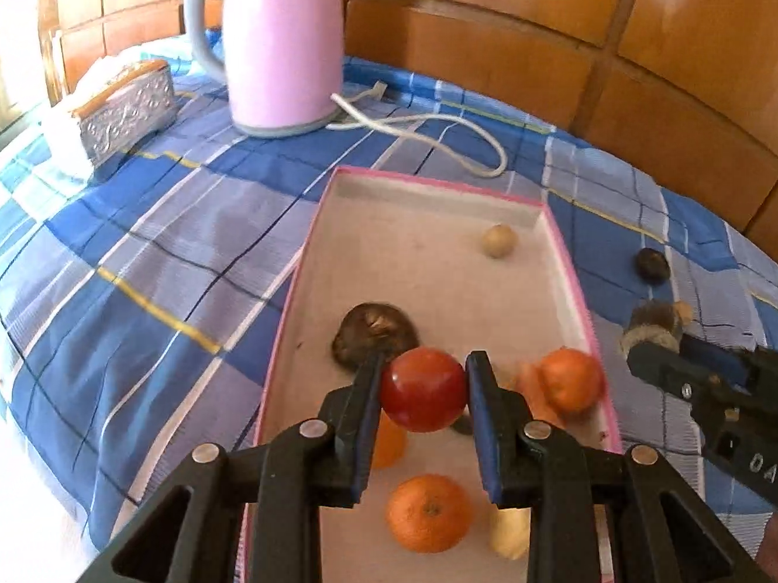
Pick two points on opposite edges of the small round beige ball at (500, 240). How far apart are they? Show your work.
Real size ≈ 2.9 cm
Endpoints: (486, 255), (511, 229)
Size in pixels = √((511 - 486)² + (255 - 229)²) = 36 px
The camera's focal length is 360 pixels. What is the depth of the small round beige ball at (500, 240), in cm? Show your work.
Distance = focal length × real size / size in pixels = 360 × 2.9 / 36 = 29.0 cm
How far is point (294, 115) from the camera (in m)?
0.359
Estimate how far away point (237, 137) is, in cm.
36.2
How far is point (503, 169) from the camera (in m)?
0.386
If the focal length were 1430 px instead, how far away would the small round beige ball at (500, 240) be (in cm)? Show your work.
Distance = focal length × real size / size in pixels = 1430 × 2.9 / 36 = 115.2 cm
